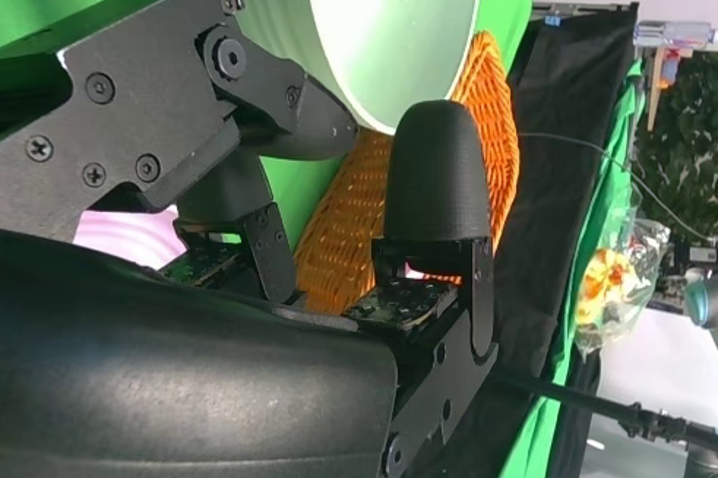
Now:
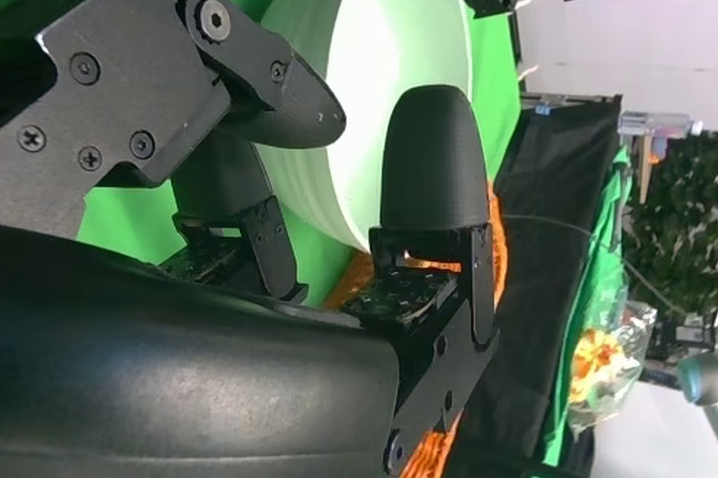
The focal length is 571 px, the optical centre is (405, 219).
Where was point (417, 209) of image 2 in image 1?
moved
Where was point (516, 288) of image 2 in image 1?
[524, 209]
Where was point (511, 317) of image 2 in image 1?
[518, 238]
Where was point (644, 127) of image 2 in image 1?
[661, 38]
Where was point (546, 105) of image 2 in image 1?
[556, 16]
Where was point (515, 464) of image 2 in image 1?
[523, 384]
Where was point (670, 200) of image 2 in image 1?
[677, 129]
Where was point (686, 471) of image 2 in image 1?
[689, 393]
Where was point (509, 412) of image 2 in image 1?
[517, 334]
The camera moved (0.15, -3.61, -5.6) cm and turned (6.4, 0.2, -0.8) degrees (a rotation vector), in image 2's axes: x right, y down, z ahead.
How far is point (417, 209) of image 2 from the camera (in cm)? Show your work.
Match in image 1: it moved, so can't triangulate
Estimated depth ≈ 11.3 cm
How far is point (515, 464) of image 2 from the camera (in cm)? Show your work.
Match in image 1: (523, 384)
Lens distortion: small
Without the rotation = (523, 384) rotated by (-6.4, -0.2, 0.8) degrees = (523, 457)
Parallax in x = 523 - 515 = 8 px, too small to triangulate
Estimated depth ≈ 92.9 cm
